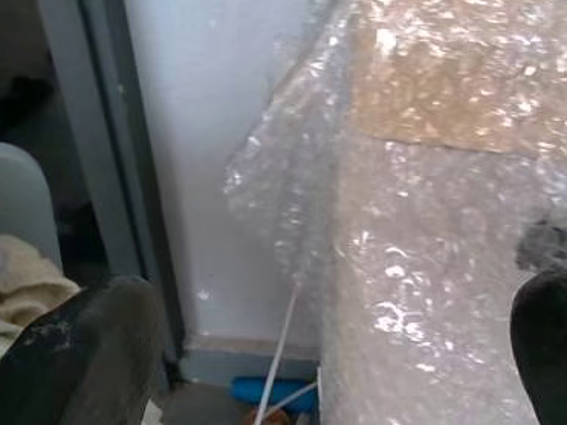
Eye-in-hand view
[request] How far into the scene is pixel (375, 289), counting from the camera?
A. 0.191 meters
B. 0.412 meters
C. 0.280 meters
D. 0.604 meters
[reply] A
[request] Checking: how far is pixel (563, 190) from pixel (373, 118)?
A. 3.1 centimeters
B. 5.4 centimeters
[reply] B
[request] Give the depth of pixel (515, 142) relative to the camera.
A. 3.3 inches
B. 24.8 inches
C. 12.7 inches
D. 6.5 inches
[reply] D
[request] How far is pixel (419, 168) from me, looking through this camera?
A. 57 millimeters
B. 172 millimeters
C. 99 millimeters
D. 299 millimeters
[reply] B
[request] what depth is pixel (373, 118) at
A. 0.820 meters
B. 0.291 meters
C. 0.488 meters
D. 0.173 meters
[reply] D
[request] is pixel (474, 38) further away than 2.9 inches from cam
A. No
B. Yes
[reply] B
